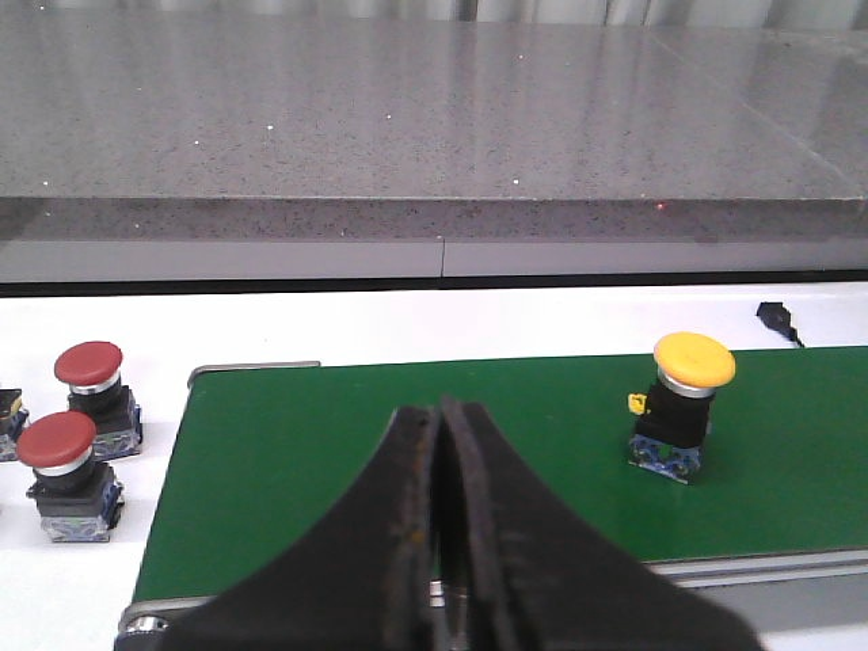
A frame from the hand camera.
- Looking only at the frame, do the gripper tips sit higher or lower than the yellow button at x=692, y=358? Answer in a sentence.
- In the frame, the gripper tips appear lower than the yellow button at x=692, y=358.
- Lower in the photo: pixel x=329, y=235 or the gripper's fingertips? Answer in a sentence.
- The gripper's fingertips are lower in the photo.
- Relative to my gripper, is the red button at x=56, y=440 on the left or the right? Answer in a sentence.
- In the photo, the red button at x=56, y=440 is found to the left of the gripper.
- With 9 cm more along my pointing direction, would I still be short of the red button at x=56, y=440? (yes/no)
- Yes
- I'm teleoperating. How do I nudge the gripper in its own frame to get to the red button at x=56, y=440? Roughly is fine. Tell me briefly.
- Shift 20 cm left, 12 cm down and 21 cm forward.
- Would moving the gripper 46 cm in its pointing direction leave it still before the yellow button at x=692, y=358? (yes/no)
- No
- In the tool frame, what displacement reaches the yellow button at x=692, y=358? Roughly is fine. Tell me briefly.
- You'd move 13 cm right, 7 cm down and 21 cm forward.
